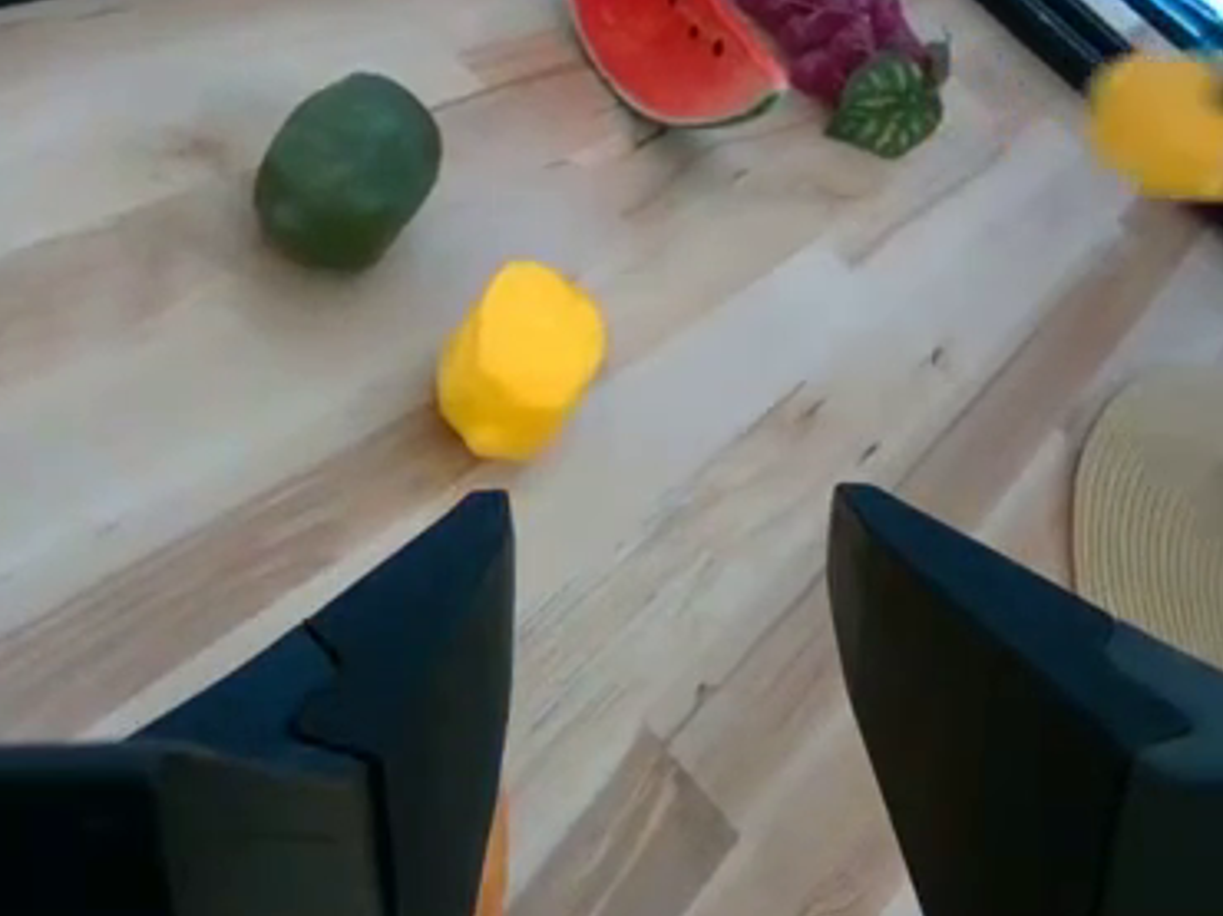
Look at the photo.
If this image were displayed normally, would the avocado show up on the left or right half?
Left
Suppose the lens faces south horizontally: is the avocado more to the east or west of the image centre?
East
